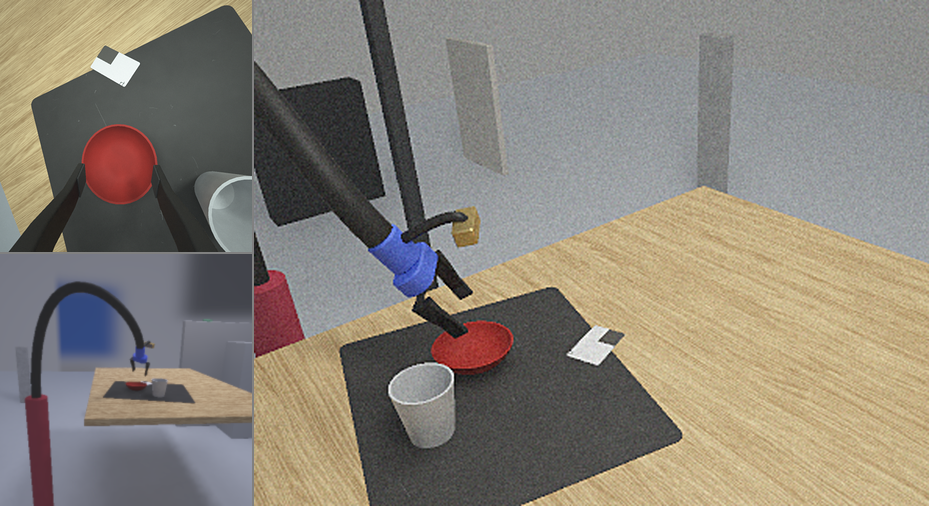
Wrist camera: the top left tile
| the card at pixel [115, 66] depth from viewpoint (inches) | 9.8 |
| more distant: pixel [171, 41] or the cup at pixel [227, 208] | pixel [171, 41] |
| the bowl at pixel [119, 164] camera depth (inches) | 8.7 |
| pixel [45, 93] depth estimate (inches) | 10.7 |
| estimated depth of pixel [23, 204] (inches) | 9.8 |
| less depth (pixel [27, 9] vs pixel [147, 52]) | pixel [147, 52] |
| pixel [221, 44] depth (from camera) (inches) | 8.6 |
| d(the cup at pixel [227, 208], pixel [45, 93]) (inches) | 14.8 |
